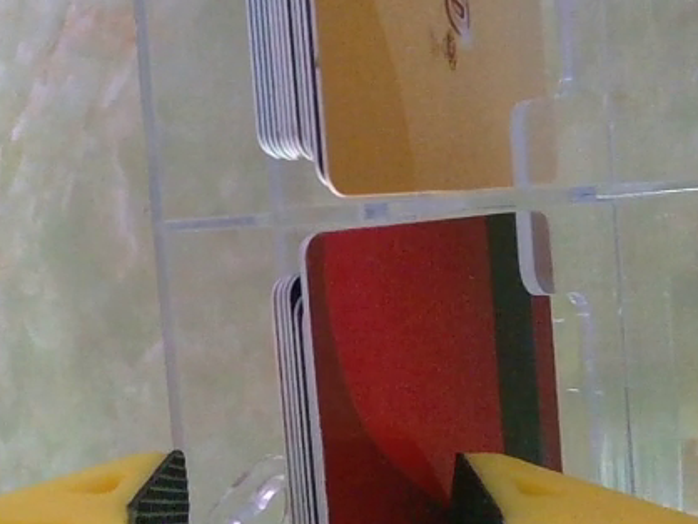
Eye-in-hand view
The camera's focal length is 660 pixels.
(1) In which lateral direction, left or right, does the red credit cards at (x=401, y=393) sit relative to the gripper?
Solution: Right.
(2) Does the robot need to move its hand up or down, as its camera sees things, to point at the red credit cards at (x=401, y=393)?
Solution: Up.
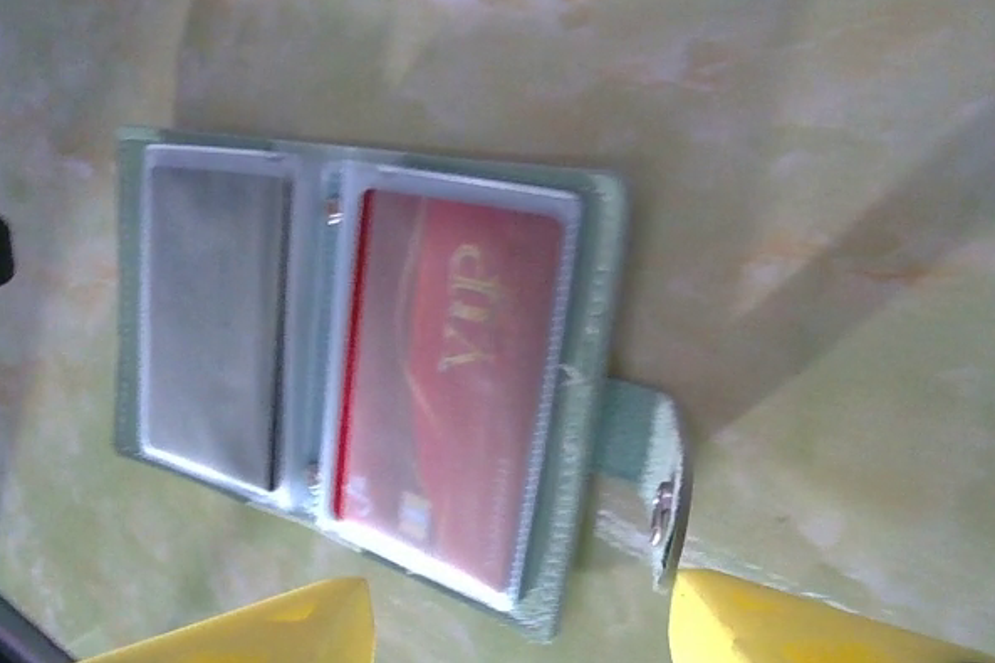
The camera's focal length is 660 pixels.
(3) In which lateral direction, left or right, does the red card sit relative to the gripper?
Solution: Left.
